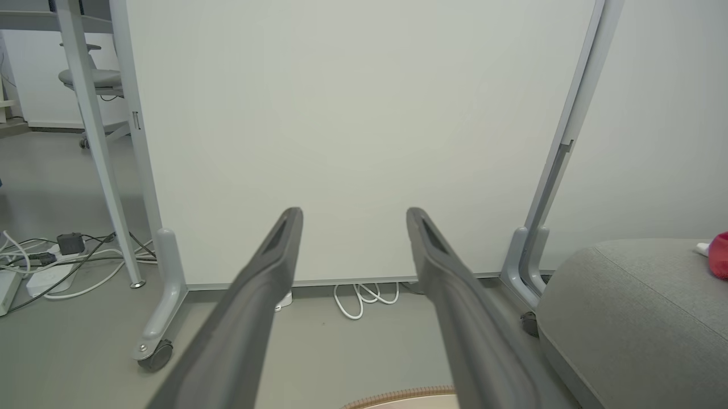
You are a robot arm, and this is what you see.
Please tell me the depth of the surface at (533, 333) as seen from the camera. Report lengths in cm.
74 cm
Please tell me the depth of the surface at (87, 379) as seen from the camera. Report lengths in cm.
54 cm
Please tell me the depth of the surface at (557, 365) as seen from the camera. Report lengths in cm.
58 cm
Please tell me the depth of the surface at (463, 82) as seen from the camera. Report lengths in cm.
62 cm
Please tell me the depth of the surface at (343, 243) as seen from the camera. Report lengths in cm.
73 cm
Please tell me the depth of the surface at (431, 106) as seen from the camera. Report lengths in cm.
63 cm
